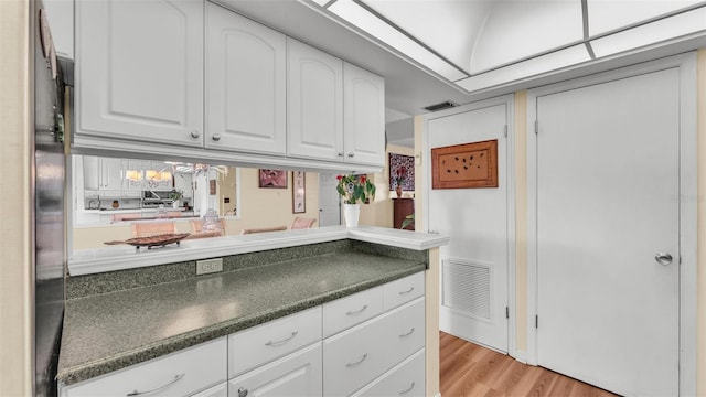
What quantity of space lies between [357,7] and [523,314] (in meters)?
2.39

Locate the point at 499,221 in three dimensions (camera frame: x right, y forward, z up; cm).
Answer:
(118, 233, -18)

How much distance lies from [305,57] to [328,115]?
323mm

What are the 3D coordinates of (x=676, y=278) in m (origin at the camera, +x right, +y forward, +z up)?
(1.84, 1.64, -0.46)

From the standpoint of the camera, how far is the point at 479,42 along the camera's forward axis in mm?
1920

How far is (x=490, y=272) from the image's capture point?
2.38m

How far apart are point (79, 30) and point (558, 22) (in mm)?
2221

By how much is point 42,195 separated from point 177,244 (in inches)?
44.4

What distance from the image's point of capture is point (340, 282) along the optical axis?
1.33m

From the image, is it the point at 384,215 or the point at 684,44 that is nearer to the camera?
the point at 684,44

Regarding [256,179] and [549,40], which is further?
[256,179]

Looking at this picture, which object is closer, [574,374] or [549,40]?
[549,40]

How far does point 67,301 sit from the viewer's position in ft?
3.56

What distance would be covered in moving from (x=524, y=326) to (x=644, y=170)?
4.38ft

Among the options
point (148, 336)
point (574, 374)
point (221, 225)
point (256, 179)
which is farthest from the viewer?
point (256, 179)

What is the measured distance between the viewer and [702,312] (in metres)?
1.59

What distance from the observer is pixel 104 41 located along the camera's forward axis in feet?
3.36

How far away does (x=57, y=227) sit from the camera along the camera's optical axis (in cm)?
75

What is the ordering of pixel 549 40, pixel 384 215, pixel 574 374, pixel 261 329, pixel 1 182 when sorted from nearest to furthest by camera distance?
pixel 1 182
pixel 261 329
pixel 549 40
pixel 574 374
pixel 384 215

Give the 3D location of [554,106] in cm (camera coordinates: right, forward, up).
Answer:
(143, 205, 65)

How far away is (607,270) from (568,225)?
34 cm

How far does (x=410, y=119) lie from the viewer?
3367 millimetres

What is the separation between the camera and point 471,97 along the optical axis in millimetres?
2328
